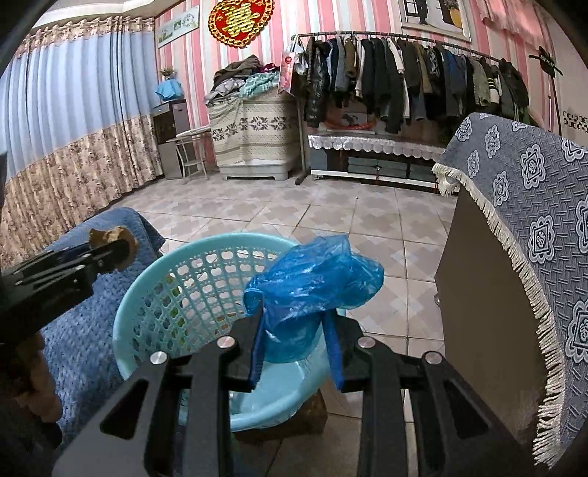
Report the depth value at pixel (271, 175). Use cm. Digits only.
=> 198
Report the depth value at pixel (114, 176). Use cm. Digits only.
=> 200
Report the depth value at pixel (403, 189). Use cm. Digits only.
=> 168
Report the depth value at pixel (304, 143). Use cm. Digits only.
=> 196
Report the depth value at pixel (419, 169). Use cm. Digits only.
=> 159
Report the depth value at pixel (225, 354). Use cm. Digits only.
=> 7
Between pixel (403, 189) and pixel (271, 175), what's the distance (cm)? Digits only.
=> 115
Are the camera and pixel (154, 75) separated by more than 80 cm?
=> yes
